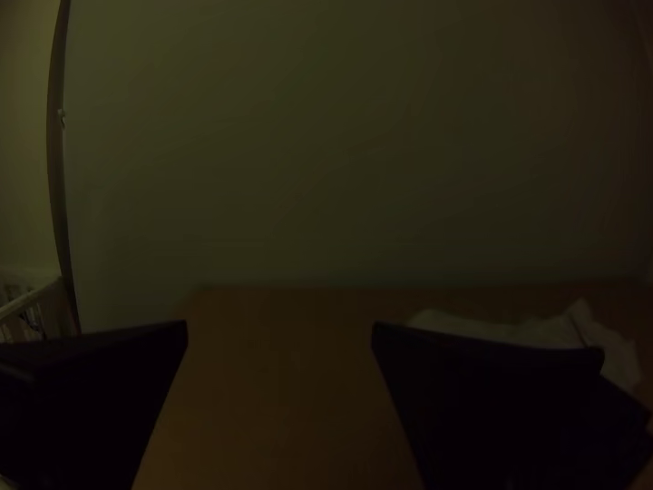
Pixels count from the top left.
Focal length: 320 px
**What's the distance to the point at (141, 177) from the camera position in millimetres? A rough figure will do.**
536mm

**What's the z-distance of the point at (63, 138) from the camera in millimetres? A rough figure will do.**
496mm

**Does the point at (341, 361) sit beyond the 200mm mark from the camera?**
yes

**Which object has the greater depth, the point at (113, 262) or the point at (337, 362)?**
the point at (113, 262)

**Kindly provide the distance between the point at (341, 361) and the point at (113, 262). (Unit: millimetres) A rough figure will do.**
541mm

**What depth would a depth sensor at the camera report for the point at (397, 121) in millimetres? A rough figure will do.**
542mm

**How far from the camera would you say the point at (138, 210) is in millimetres? A rough figure will do.**
552mm

